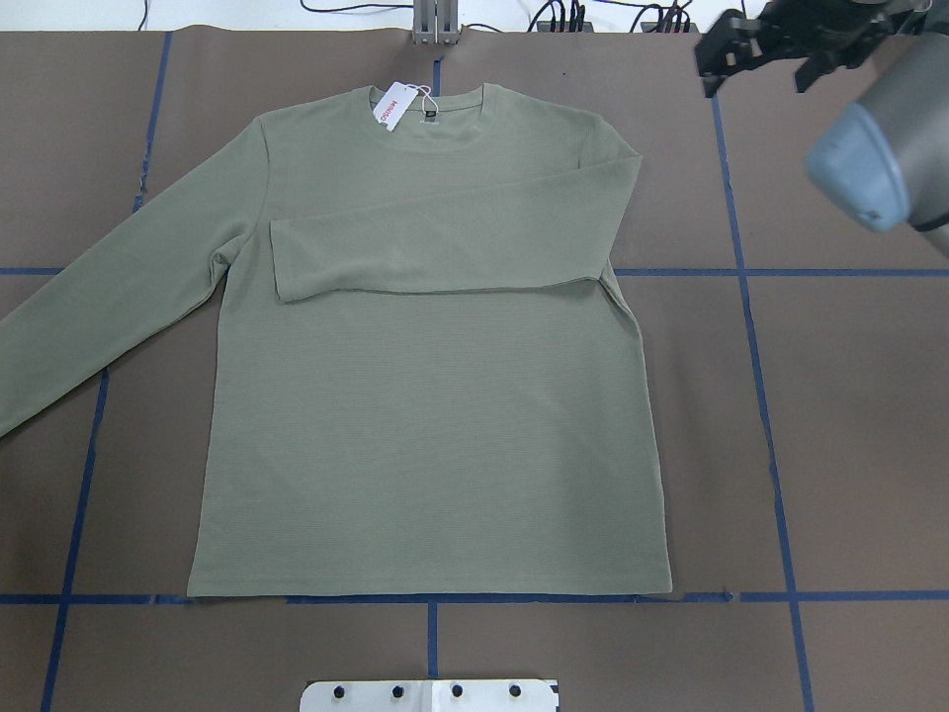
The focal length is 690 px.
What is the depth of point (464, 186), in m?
0.940
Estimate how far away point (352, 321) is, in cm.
86.8
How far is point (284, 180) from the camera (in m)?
0.936
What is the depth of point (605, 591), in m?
0.759
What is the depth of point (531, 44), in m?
1.031
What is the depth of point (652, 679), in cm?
73.1
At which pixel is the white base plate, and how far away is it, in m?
(371, 695), 0.709 m
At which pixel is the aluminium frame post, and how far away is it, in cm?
(436, 22), 99.0 cm
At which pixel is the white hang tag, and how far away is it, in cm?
(396, 101), 98.4 cm
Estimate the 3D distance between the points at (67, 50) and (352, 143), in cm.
46.1
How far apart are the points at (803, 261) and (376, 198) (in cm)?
57.0
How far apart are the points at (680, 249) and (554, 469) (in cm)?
34.4
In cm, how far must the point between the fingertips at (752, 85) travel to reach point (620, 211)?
26.7
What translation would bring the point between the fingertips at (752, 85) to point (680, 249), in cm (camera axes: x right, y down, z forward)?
1.0, 12.2, 24.3
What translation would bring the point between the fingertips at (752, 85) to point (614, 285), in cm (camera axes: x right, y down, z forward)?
-8.4, 17.1, 21.6
